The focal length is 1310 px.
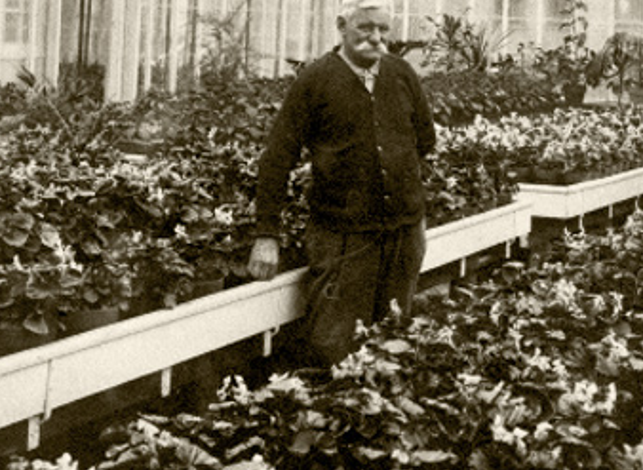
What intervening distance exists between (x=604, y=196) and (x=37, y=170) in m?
3.44

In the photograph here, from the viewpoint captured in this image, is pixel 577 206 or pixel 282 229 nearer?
pixel 282 229

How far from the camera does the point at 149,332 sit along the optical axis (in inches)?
143

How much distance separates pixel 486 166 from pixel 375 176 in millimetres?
2448

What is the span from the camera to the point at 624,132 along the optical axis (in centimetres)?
878

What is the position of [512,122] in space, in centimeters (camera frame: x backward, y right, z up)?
(-839, 123, 72)

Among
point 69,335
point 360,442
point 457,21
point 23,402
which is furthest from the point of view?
point 457,21

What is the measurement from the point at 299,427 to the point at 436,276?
3521 millimetres

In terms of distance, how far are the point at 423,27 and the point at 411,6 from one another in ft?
2.38

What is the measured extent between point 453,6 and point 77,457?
49.4 ft

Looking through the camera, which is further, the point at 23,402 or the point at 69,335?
the point at 69,335

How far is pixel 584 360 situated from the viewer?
3.05 meters

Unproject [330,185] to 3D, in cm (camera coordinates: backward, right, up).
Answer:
(-401, 3, 15)

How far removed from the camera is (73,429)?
3691 millimetres

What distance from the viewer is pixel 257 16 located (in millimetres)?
16432

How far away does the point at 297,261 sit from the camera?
4.48 m

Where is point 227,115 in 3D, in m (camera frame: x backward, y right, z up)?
(-9.25, -0.66, 0.84)

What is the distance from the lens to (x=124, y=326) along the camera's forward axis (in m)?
3.56

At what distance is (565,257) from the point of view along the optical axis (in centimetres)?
461

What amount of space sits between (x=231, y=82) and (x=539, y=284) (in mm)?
8884

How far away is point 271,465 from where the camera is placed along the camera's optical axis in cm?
220

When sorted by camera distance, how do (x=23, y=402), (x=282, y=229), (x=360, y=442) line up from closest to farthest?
(x=360, y=442) → (x=23, y=402) → (x=282, y=229)

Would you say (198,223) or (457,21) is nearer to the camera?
(198,223)
